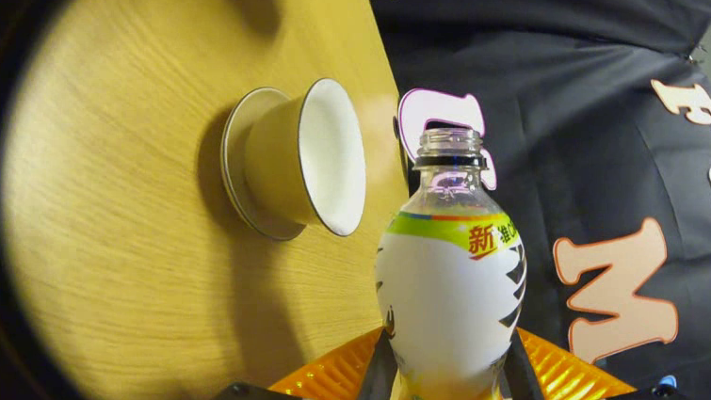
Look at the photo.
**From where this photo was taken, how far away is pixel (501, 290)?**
The depth is 9.5 cm.

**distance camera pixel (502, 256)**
Pixel (502, 256) sits about 9.5 cm away.

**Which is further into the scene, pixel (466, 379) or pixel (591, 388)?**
Pixel (466, 379) is the more distant one.

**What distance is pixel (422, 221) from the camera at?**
I'd say 9.9 cm.

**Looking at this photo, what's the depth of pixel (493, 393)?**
Its depth is about 10.2 cm.

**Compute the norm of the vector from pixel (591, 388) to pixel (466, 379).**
Around 5.3 cm, point to point.

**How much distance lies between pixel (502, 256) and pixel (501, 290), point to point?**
It comes to 1.5 cm.

